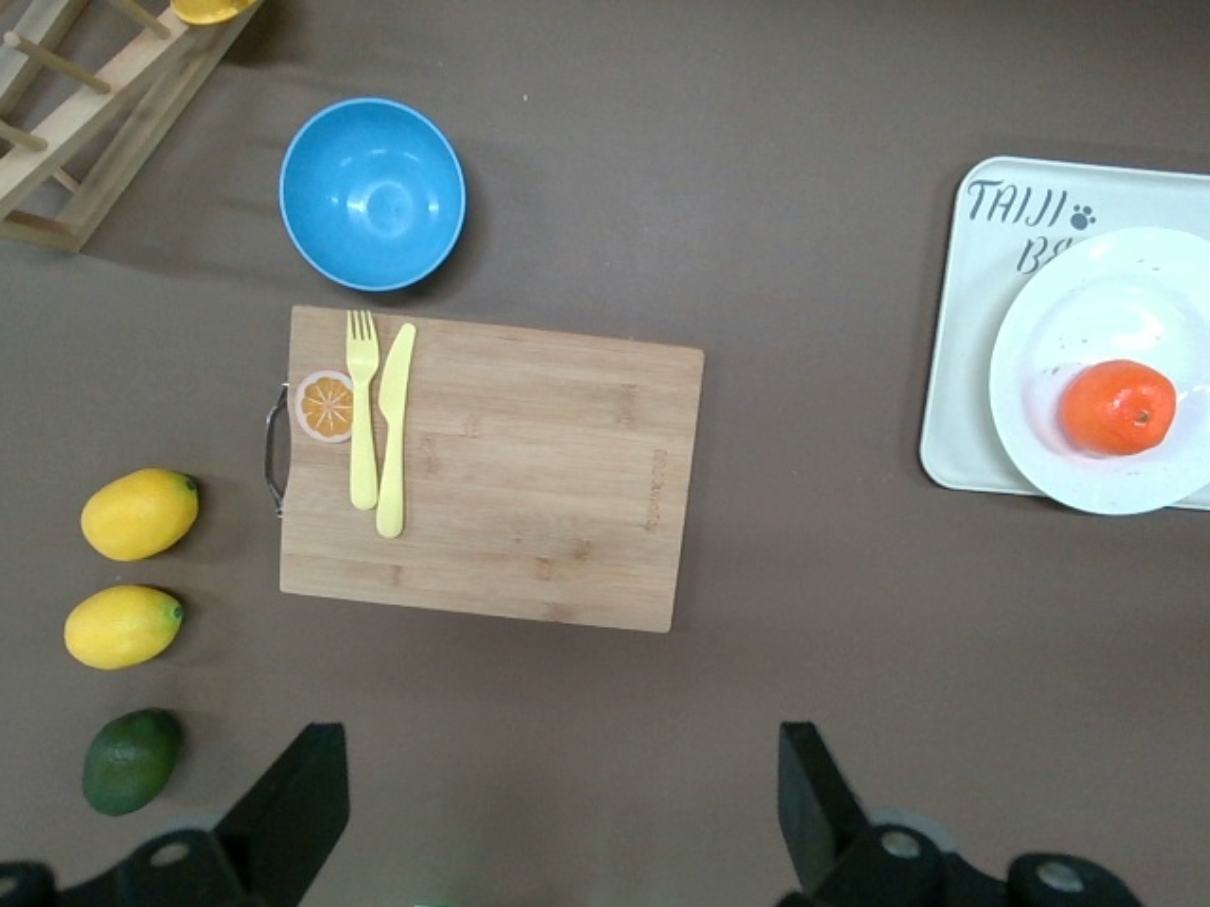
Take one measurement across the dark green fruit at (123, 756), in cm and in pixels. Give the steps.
Physical span ≈ 6.6 cm
Opposite edges: (92, 741), (167, 778)
Span in pixels = √((167 - 92)² + (778 - 741)²) = 84 px
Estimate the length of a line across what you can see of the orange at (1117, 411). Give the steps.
Physical span ≈ 7.3 cm
Opposite edges: (1117, 359), (1117, 454)
Span in pixels = 454 - 359 = 95 px
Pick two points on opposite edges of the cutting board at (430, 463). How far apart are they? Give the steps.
Physical span ≈ 32.4 cm
Opposite edges: (291, 449), (688, 491)
Span in pixels = √((688 - 291)² + (491 - 449)²) = 399 px
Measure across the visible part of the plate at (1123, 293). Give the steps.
Physical span ≈ 22.5 cm
Opposite edges: (1099, 237), (1099, 513)
Span in pixels = 513 - 237 = 276 px
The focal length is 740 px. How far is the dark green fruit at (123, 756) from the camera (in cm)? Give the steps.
Depth = focal length · physical span / span in pixels = 740 · 6.6 / 84 = 58.1 cm
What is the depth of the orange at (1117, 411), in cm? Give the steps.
Depth = focal length · physical span / span in pixels = 740 · 7.3 / 95 = 56.9 cm
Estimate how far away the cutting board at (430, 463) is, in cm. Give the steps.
Depth = focal length · physical span / span in pixels = 740 · 32.4 / 399 = 60.1 cm
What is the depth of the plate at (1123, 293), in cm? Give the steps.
Depth = focal length · physical span / span in pixels = 740 · 22.5 / 276 = 60.3 cm
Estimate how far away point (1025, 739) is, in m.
0.643
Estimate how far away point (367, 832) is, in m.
0.654
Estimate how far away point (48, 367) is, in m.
0.596
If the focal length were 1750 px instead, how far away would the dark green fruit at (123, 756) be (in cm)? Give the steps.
Depth = focal length · physical span / span in pixels = 1750 · 6.6 / 84 = 137.5 cm
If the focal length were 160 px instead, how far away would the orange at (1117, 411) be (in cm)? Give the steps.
Depth = focal length · physical span / span in pixels = 160 · 7.3 / 95 = 12.3 cm
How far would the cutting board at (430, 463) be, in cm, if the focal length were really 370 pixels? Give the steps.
Depth = focal length · physical span / span in pixels = 370 · 32.4 / 399 = 30.0 cm
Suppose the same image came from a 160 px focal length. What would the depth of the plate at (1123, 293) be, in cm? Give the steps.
Depth = focal length · physical span / span in pixels = 160 · 22.5 / 276 = 13.0 cm
